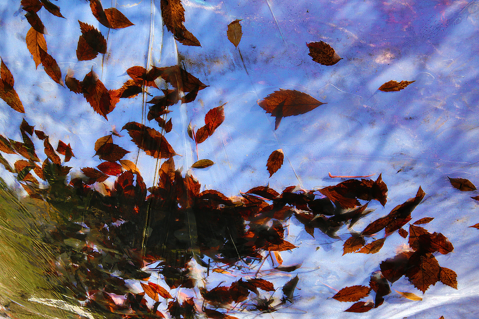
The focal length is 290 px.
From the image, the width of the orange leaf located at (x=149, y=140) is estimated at 2.9 cm.
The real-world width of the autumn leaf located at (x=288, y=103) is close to 2.8 cm.
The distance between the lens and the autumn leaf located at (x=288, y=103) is 30.6 cm.
